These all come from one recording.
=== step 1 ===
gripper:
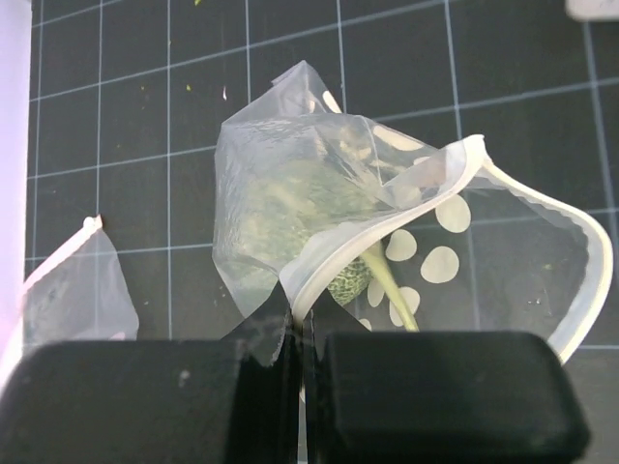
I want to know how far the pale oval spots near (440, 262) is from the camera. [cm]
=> 34.2 cm
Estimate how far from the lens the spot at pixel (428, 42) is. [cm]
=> 35.9 cm
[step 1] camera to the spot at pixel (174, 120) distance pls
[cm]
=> 43.8 cm
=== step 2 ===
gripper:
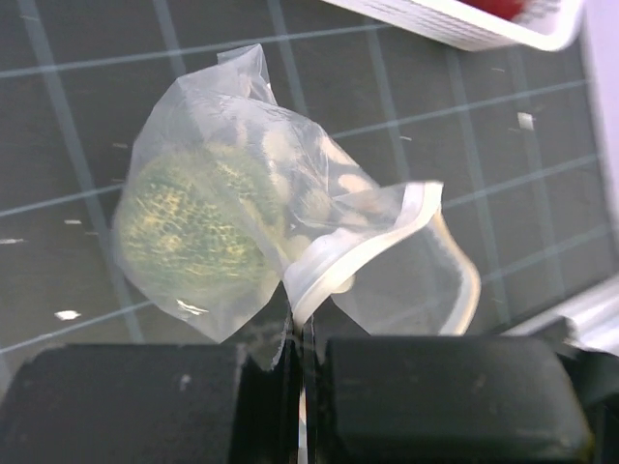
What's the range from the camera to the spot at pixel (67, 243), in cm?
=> 32.3 cm
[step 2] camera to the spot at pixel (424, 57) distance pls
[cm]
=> 44.4 cm
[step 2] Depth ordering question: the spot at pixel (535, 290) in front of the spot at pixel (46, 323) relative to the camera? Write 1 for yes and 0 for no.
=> 0
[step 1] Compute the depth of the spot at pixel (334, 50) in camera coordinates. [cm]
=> 38.7 cm
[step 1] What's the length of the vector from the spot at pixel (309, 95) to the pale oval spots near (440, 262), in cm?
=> 20.9 cm
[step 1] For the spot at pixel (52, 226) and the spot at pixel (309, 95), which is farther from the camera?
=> The spot at pixel (52, 226)
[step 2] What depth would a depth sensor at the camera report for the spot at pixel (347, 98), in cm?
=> 41.1 cm
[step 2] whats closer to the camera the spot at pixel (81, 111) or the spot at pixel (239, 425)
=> The spot at pixel (239, 425)
